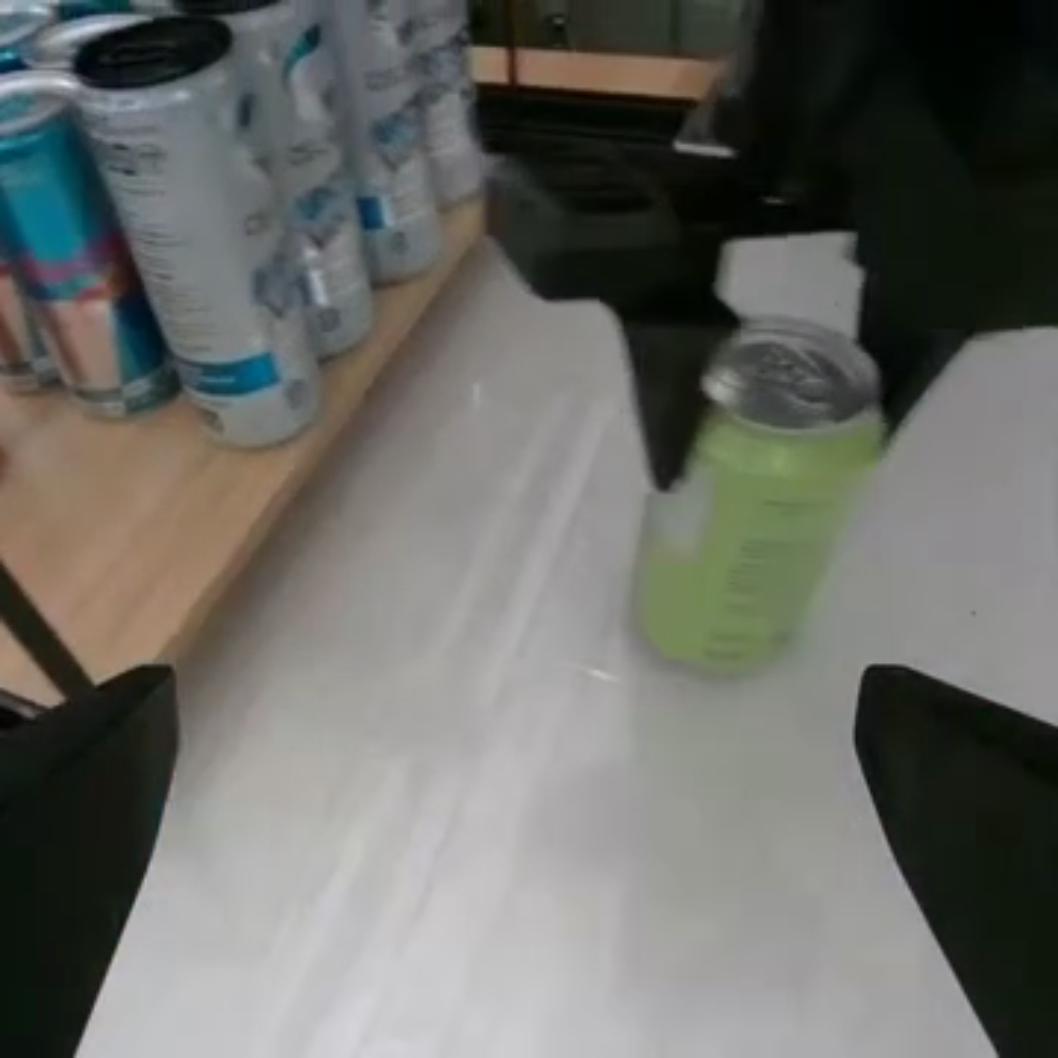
Input: Give your best guess for how wide the green can at [742, 530] is.
A. 4.8 centimeters
B. 2.3 centimeters
C. 10.2 centimeters
Output: A. 4.8 centimeters
Input: In this image, which is closer: the silver-topped can at [395, 174] or the green can at [742, 530]?
A. the green can
B. the silver-topped can
Output: A. the green can
Input: What is the true length of the green can at [742, 530], not its size in pixels?
A. 24.2 centimeters
B. 47.9 centimeters
C. 12.2 centimeters
D. 94.9 centimeters
Output: C. 12.2 centimeters
